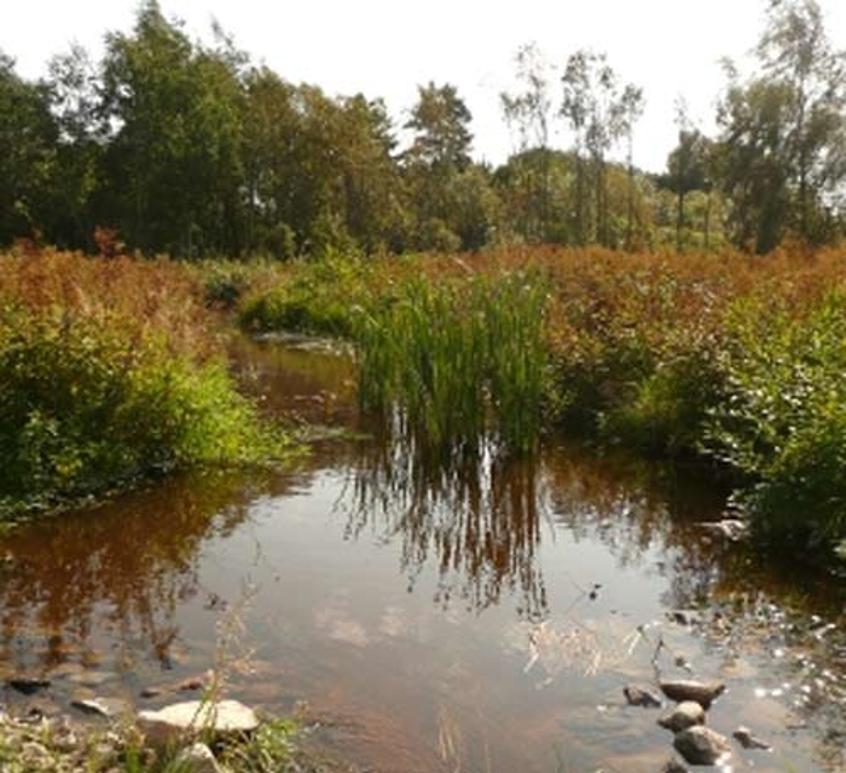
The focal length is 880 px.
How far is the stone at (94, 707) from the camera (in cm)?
353.3
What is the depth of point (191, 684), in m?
3.764
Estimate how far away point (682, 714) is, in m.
3.549
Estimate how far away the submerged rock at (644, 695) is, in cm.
375.6
